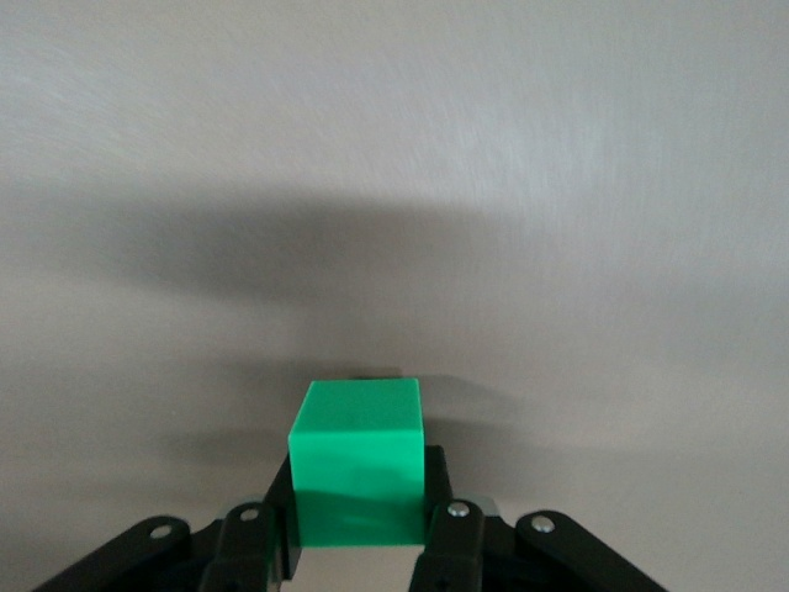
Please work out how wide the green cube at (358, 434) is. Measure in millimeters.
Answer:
35
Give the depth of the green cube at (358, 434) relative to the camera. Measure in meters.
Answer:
0.123
